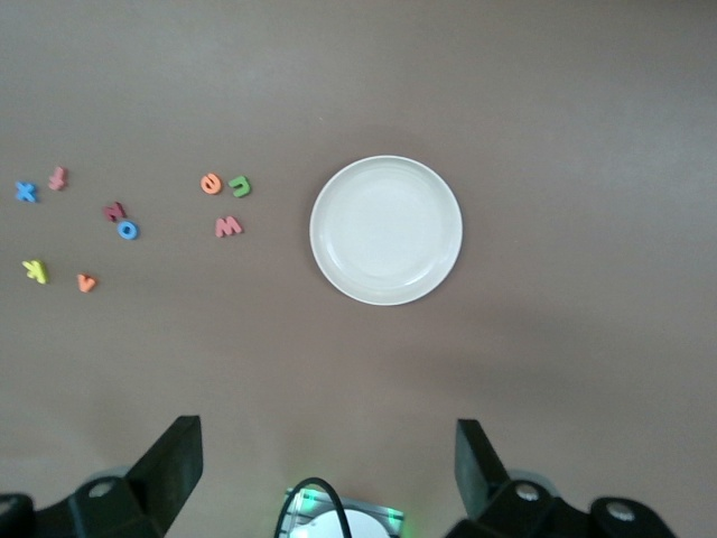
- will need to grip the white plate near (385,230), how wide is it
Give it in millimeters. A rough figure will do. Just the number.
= 199
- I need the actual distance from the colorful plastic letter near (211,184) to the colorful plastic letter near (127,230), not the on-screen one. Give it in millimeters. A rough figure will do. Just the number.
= 143
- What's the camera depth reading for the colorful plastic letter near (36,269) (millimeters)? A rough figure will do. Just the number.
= 625
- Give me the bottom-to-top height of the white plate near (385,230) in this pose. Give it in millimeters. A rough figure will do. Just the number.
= 18
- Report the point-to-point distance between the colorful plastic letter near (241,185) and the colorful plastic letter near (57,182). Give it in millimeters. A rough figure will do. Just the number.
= 258
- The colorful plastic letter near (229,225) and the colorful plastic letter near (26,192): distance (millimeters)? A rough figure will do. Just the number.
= 289
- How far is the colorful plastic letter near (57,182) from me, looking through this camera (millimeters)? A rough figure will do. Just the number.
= 595
